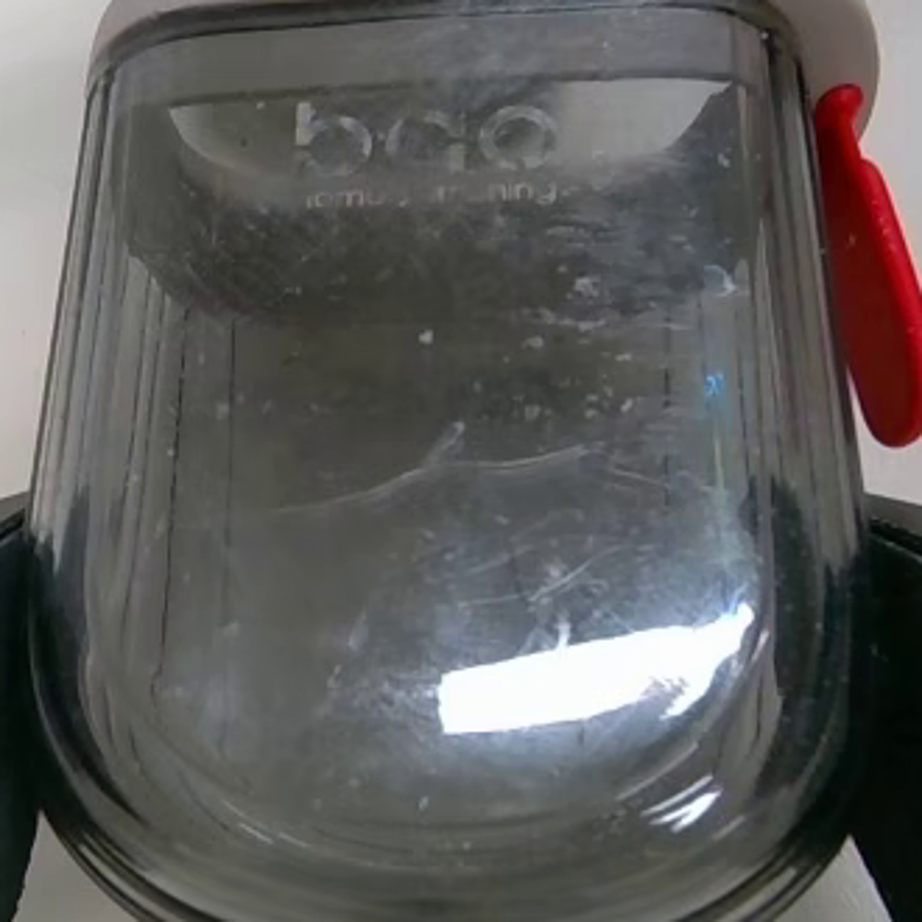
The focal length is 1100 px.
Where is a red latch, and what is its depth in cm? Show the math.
Pixel: (875, 291)
Edges: (816, 117), (921, 438)
Span in pixels = √((921 − 816)² + (438 − 117)²) = 338 px
Physical span ≈ 3.1 cm
Distance = focal length × physical span / span in pixels = 1100 × 3.1 / 338 = 10.1 cm
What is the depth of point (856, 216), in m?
0.096
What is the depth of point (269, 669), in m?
0.077
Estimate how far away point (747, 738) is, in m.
0.073
